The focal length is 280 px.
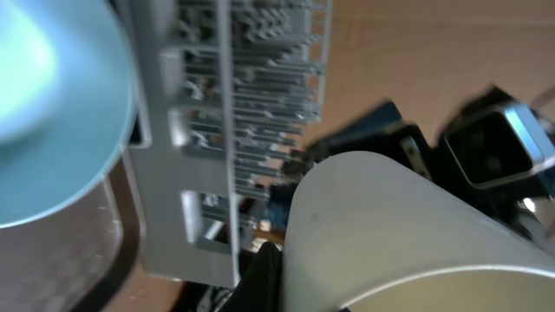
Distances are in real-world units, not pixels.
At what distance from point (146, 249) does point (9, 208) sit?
0.166 metres

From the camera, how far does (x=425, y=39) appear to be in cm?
76.9

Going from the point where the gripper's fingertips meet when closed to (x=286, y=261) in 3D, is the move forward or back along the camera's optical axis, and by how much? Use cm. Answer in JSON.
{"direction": "back", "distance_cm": 2.1}

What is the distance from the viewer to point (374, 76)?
0.827 meters

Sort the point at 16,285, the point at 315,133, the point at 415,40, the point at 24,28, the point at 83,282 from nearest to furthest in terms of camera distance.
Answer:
the point at 24,28 < the point at 16,285 < the point at 83,282 < the point at 415,40 < the point at 315,133

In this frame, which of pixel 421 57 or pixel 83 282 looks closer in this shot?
pixel 83 282

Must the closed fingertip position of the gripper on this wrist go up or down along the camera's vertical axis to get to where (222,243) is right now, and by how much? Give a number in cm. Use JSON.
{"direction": "down", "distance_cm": 4.6}

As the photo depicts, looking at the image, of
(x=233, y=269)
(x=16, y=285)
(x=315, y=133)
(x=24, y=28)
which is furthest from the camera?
(x=315, y=133)

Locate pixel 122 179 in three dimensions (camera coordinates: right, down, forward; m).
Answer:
(-0.128, 0.019, 0.228)

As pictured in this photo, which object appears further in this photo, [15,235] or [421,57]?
[421,57]

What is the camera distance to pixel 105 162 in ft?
0.524

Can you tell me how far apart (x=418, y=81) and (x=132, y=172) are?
80.6 cm

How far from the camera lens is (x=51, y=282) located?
0.622ft

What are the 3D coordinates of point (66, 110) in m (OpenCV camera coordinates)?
(-0.128, -0.028, 0.167)

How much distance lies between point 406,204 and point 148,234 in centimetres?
25.2

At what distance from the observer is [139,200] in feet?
0.800

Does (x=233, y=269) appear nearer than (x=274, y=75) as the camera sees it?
Yes

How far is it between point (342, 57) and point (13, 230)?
2.693 ft

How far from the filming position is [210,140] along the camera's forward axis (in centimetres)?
20.6

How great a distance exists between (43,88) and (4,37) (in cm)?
2.9

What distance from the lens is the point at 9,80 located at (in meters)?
0.147

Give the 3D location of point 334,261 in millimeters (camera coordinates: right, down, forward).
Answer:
(12, 23, 61)

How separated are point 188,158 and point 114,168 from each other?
0.062 meters

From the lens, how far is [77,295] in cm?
21.1

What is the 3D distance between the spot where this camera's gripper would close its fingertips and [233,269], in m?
0.184

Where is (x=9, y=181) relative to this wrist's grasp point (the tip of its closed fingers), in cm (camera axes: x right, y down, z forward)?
(-12.8, -2.2, 3.8)

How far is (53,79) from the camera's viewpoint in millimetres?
162
